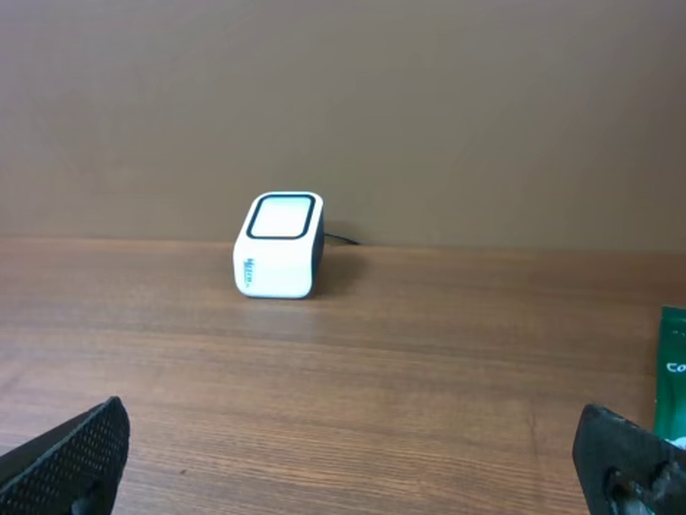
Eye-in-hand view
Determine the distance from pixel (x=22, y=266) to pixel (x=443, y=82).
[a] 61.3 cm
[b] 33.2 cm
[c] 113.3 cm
[a] 61.3 cm
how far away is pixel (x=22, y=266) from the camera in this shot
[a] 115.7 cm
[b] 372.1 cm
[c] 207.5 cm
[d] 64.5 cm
[d] 64.5 cm
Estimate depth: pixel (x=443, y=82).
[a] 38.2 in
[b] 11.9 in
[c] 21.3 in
[c] 21.3 in
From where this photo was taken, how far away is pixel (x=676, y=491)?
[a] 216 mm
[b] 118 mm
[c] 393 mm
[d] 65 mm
[d] 65 mm
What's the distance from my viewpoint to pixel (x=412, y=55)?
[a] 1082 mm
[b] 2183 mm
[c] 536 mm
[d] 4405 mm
[c] 536 mm
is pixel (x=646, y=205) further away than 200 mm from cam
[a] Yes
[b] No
[a] Yes
